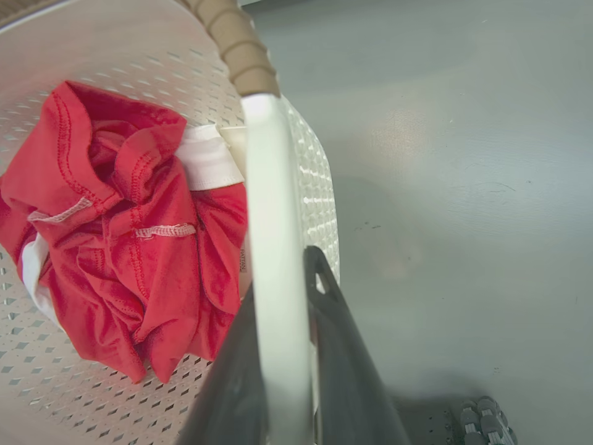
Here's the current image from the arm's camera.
Could you estimate how far pixel (x=558, y=298) is from the camera? (Unit: centimeters)
Answer: About 34.7 cm.
Which sits further from the lens, pixel (x=122, y=144) or pixel (x=493, y=311)?
Answer: Pixel (x=493, y=311).
What distance separates pixel (x=33, y=159) from the camera? (Unit: centimeters)
Answer: About 16.2 cm.
Estimate the distance from the camera to pixel (x=27, y=270). (Unit: centimeters)
Answer: About 20.4 cm.
Quick check: how far is pixel (x=33, y=159) from pixel (x=493, y=311)? (Unit: centimeters)
Answer: About 47.1 cm.
Which one is deeper in the image, pixel (x=519, y=374) or pixel (x=544, y=47)?
Answer: Pixel (x=519, y=374).
